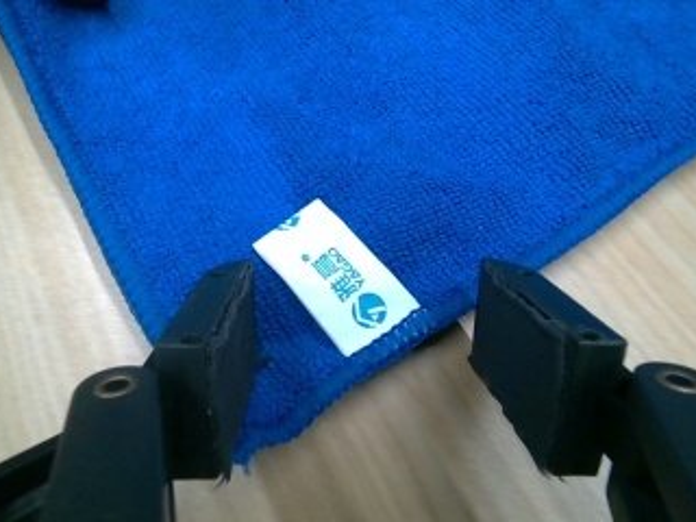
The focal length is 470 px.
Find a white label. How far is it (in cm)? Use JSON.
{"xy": [355, 299], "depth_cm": 9.6}
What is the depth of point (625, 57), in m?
0.129
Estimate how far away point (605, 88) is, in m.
0.124
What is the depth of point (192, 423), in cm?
6.5
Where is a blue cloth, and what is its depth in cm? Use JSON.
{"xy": [477, 122], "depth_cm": 11.7}
